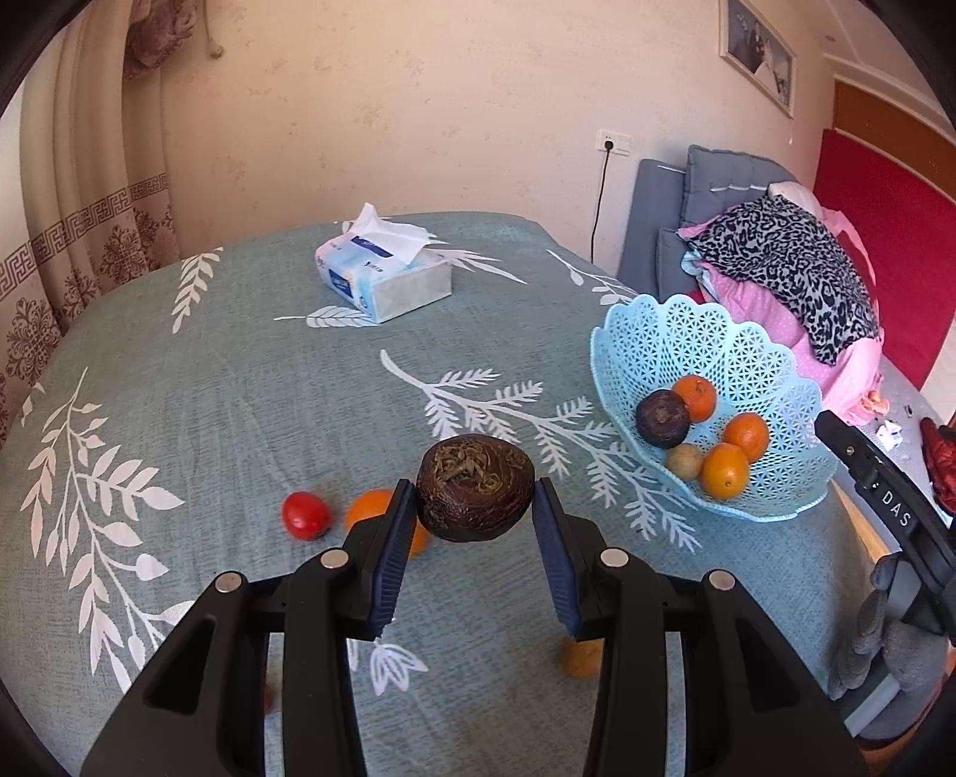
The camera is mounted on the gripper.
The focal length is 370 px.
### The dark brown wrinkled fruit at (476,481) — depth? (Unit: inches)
4.5 in

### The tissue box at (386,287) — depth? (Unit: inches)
12.2 in

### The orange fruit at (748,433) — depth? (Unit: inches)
7.9 in

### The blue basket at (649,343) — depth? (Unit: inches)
11.6 in

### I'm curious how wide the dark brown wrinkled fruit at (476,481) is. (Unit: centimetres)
3.9 cm

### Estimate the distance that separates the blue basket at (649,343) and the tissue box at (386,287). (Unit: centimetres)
23.6 cm

